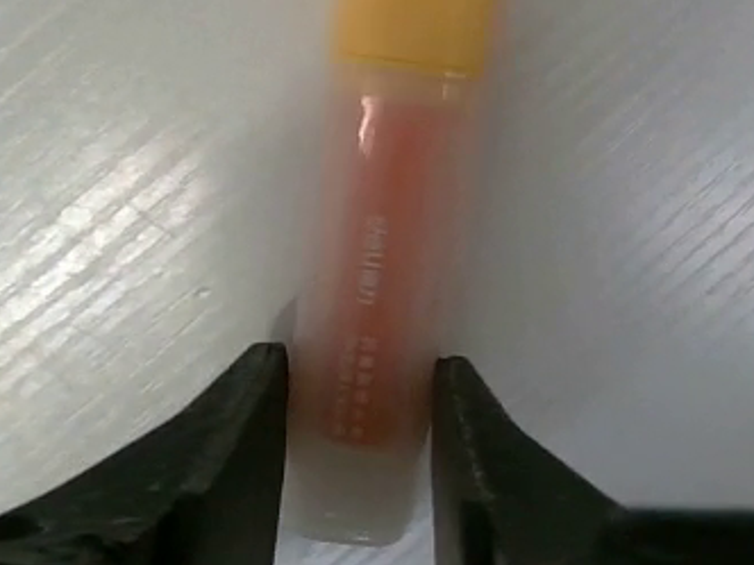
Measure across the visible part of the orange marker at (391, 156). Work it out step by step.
Actual span ≈ 2.1 cm
Opposite edges: (329, 148), (463, 167)
Span in the image = √((463 − 329)² + (167 − 148)²) = 135 px
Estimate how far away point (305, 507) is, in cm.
14.6
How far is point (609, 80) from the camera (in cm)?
14.7
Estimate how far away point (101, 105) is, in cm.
14.3
